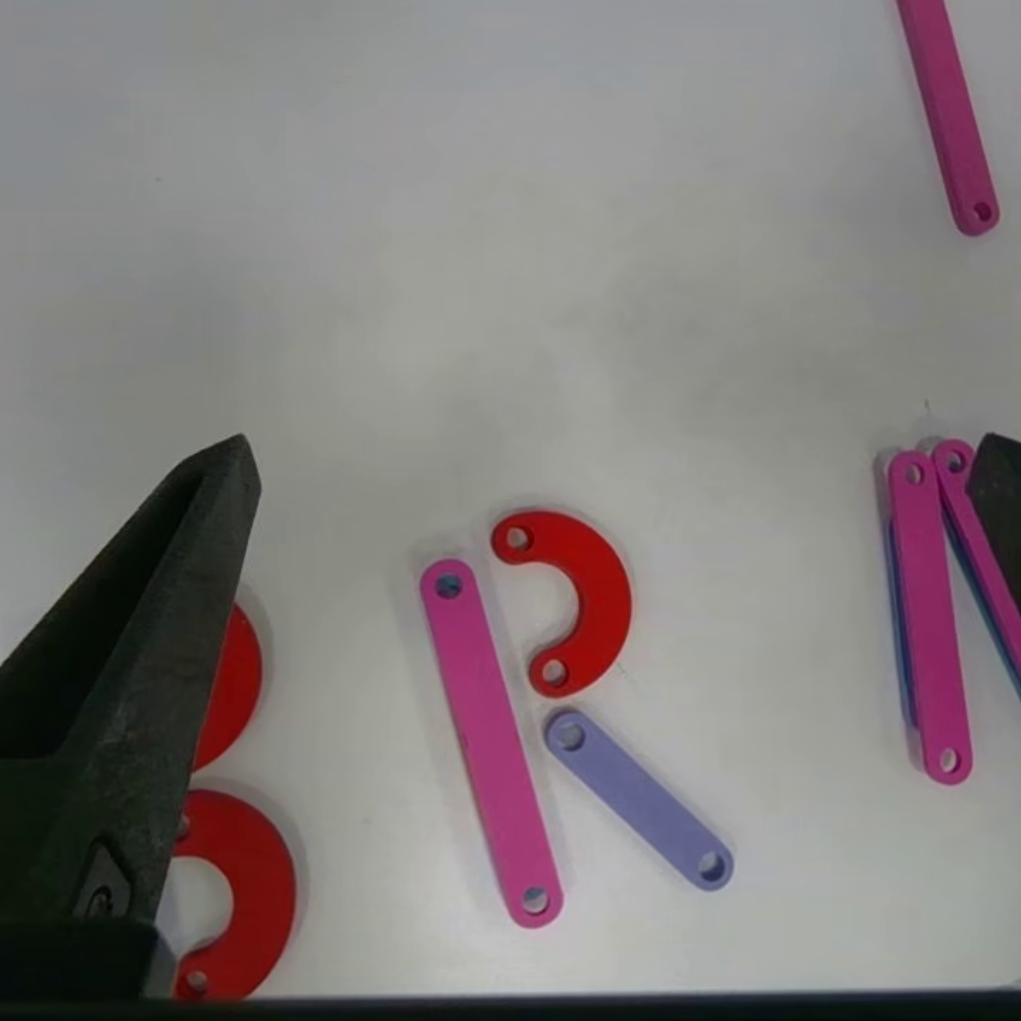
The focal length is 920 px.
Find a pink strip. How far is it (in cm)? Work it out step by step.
Position in the image: (448, 583)
Edge pixels: (440, 562), (540, 924)
Size in pixels = √((540 - 440)² + (924 - 562)²) = 376 px
True size ≈ 13.1 cm
Distance = focal length · true size / size in pixels = 920 · 13.1 / 376 = 32.1 cm
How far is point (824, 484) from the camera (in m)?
0.37
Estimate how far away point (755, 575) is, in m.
0.36
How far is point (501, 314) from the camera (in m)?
0.35
